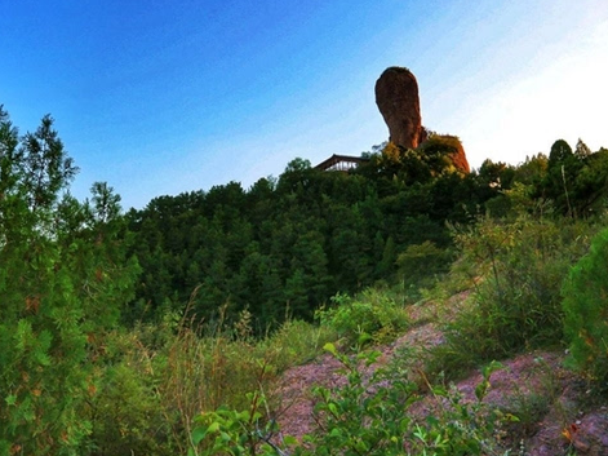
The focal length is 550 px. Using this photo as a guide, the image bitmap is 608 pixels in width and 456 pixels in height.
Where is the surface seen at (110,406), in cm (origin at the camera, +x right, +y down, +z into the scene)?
(-126, 116, 360)

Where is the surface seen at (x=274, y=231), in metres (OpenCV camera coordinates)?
(-0.92, 0.12, 17.13)

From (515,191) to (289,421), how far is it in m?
9.07

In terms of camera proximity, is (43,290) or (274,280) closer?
(43,290)

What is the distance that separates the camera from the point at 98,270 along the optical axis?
10.9 ft

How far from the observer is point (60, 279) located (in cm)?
286

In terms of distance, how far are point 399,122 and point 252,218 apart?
63.5ft

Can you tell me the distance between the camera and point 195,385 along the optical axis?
3.65m

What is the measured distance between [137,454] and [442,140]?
90.6 ft

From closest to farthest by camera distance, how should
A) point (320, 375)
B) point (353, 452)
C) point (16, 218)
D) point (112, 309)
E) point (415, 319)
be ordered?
1. point (353, 452)
2. point (16, 218)
3. point (112, 309)
4. point (320, 375)
5. point (415, 319)

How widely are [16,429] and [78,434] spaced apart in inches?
14.2

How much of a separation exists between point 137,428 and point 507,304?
3.05 metres

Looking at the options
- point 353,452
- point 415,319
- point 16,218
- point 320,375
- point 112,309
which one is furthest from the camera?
point 415,319

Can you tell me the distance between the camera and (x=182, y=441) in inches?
139

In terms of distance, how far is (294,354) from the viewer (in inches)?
237

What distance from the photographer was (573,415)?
3.06 metres

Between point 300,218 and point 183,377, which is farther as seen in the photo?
point 300,218

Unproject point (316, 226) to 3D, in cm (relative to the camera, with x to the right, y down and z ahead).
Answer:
(40, -4, 1729)

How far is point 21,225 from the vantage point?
2.81 metres

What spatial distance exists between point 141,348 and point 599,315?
3.10 metres

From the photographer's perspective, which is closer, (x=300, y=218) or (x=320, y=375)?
(x=320, y=375)

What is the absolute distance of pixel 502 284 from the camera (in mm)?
4943

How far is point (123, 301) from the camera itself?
351cm
